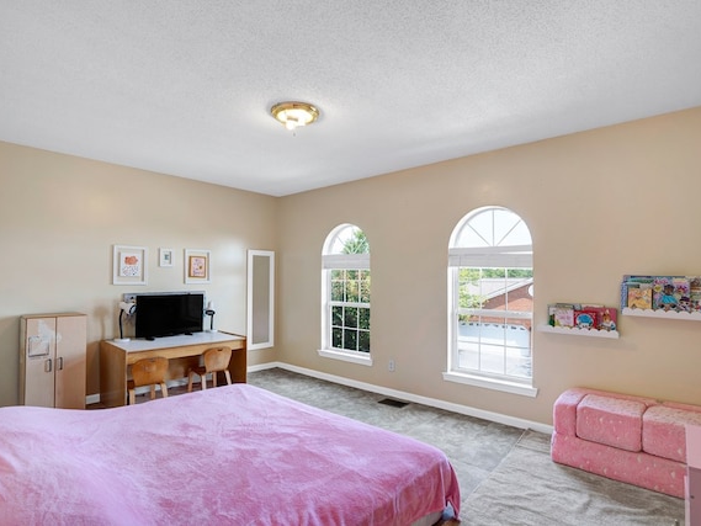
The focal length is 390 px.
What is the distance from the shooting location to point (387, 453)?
2.05m

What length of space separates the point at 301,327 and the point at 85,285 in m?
2.75

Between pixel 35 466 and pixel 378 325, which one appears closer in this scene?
pixel 35 466

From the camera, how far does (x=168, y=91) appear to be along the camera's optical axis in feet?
8.77

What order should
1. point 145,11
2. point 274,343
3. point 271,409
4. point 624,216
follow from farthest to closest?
point 274,343, point 624,216, point 271,409, point 145,11

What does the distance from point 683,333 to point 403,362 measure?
2.58m

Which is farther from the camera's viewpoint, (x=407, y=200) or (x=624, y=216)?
(x=407, y=200)

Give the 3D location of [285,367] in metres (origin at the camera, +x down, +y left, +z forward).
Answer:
(1.62, 1.01, 5.95)

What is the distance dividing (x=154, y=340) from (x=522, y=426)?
13.0 feet

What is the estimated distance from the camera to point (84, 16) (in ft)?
6.27

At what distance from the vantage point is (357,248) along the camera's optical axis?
539cm

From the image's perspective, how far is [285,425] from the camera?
236 cm

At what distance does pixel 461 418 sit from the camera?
3886 mm

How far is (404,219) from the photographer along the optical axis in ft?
15.0

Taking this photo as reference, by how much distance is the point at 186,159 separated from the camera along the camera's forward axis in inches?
167

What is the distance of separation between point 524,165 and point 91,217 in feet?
15.0

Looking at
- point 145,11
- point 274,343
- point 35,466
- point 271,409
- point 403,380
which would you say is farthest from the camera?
point 274,343

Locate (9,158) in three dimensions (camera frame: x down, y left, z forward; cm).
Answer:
(-102, 332, 375)

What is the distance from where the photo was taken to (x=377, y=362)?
4.80 meters

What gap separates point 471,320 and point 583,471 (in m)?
1.67

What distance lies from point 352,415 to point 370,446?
1935 mm

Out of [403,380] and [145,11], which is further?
[403,380]

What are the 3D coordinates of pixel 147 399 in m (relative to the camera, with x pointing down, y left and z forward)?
(1.57, 2.33, 4.42)
